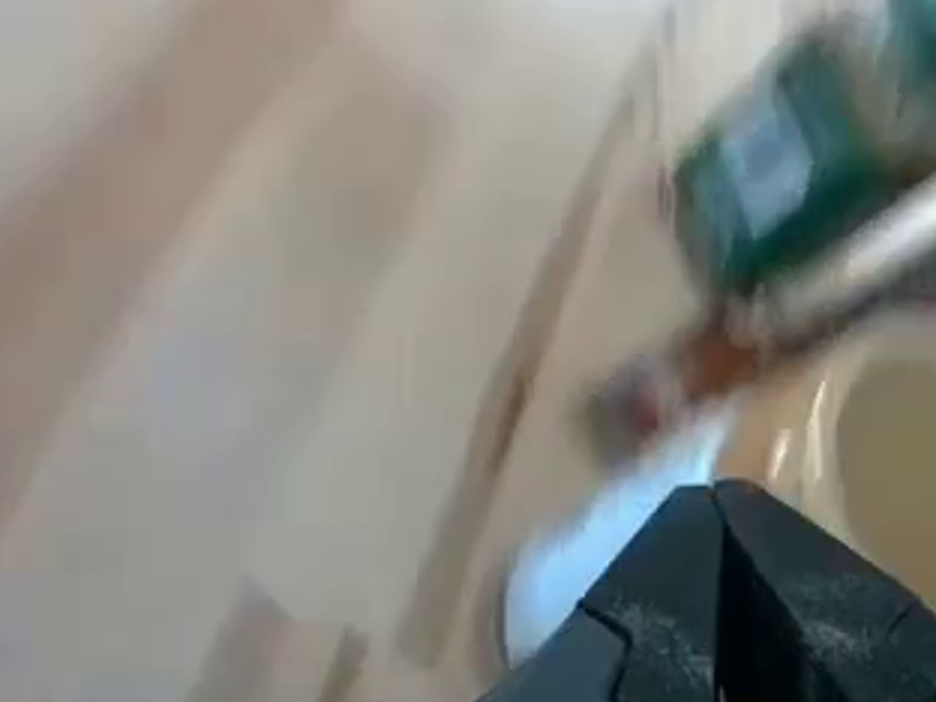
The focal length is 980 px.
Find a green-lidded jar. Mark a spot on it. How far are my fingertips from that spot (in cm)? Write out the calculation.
Where the fingertips would meet: at (705, 523), depth ≈ 11.0 cm
Green-lidded jar: at (853, 121), depth ≈ 23.5 cm
Ahead = object depth - fingertip depth = 23.5 - 11.0 = 12.5 cm
Right of the fingertips ≈ 4.8 cm
Down from the fingertips ≈ -7.5 cm
Straight-line distance = sqrt(ahead^2 + right^2 + down^2) = sqrt(12.5^2 + 4.8^2 + (-7.5)^2) = 15.3 cm
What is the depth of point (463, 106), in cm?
27.3
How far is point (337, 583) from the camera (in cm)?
20.2
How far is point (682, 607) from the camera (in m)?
0.073
